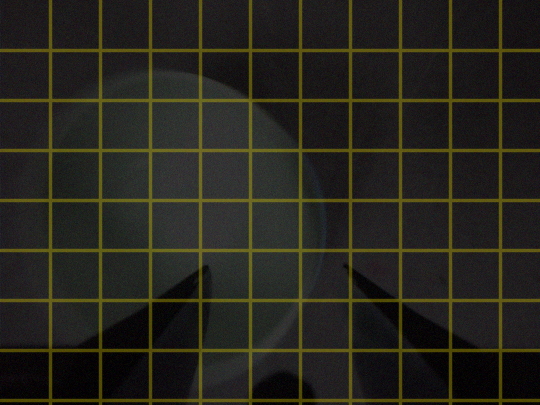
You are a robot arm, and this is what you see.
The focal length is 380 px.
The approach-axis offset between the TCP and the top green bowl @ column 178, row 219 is 10cm.
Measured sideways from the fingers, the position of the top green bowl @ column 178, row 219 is 6cm left.
